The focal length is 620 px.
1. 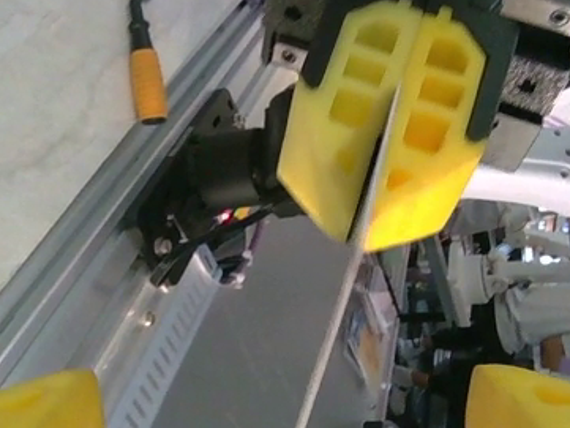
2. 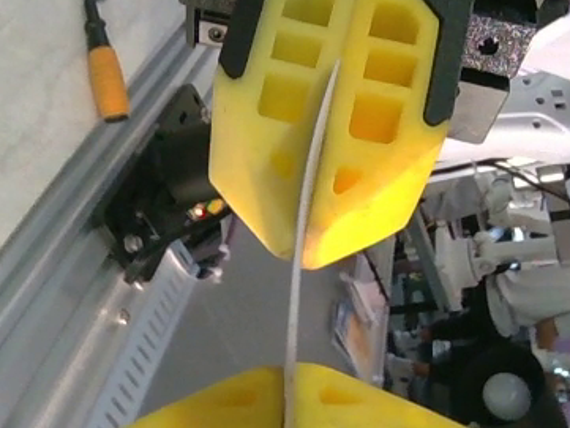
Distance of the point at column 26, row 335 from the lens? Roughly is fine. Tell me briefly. 36 cm, roughly.
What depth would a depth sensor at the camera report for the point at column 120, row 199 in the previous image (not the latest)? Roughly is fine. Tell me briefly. 43 cm, roughly.
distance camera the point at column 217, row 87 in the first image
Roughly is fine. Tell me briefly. The camera is 57 cm from the point at column 217, row 87 in the first image.
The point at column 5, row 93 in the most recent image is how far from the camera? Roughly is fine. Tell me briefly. 37 cm from the camera.
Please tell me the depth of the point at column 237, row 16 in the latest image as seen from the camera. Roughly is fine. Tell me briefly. About 13 cm from the camera.
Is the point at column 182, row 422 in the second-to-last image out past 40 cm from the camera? Yes.
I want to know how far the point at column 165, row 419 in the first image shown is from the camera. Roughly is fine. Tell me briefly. Maybe 45 cm.
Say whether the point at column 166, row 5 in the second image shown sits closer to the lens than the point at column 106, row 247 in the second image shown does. No.
